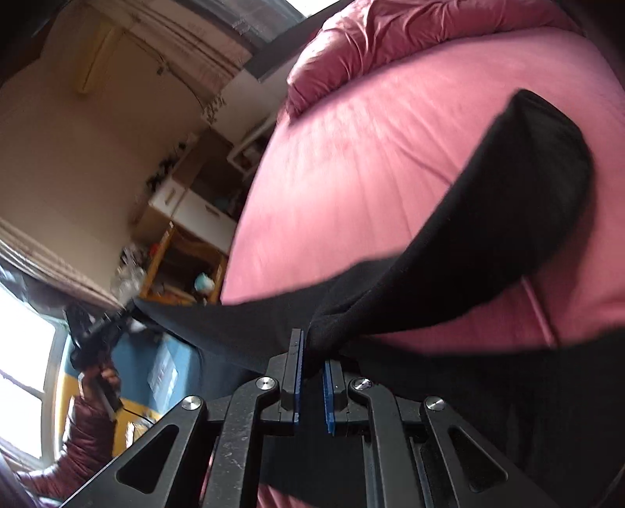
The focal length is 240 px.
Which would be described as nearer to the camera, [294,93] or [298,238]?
[298,238]

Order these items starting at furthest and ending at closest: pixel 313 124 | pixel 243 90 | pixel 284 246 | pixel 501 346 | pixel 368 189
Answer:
pixel 243 90, pixel 313 124, pixel 284 246, pixel 368 189, pixel 501 346

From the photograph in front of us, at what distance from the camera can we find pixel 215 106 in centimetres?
137.0

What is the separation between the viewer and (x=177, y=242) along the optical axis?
125.8 cm

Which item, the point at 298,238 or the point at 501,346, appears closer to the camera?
the point at 501,346

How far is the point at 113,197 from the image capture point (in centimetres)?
134.7

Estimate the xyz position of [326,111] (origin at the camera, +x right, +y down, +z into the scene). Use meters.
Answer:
(0.058, -0.532, 0.666)

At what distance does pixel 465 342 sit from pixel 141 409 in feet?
4.555

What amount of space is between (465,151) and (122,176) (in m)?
2.183

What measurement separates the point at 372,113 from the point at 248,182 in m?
1.310

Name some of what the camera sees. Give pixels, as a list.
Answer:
- black pants (488, 219)

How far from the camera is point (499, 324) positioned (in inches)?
6.38

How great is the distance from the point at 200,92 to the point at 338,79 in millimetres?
1365

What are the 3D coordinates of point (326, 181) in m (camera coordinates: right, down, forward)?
(0.034, -0.179, 0.450)

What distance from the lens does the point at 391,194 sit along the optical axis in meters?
0.321

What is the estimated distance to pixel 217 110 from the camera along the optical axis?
1400 millimetres

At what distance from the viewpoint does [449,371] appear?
175mm

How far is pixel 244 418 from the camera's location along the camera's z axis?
6.1 cm
